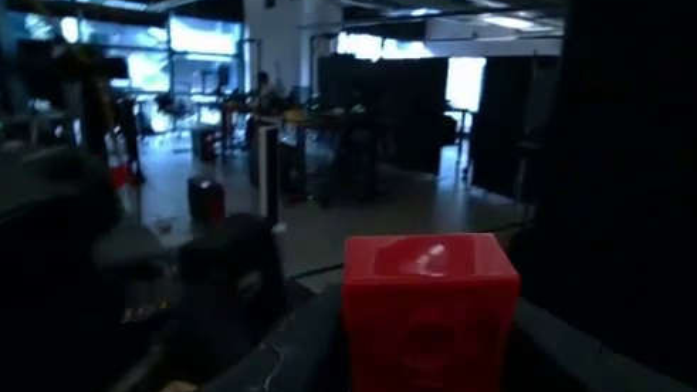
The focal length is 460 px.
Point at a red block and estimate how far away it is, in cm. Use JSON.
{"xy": [429, 284], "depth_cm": 8.3}
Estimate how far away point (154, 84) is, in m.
5.254
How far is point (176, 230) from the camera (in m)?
3.641
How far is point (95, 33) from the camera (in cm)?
502.8
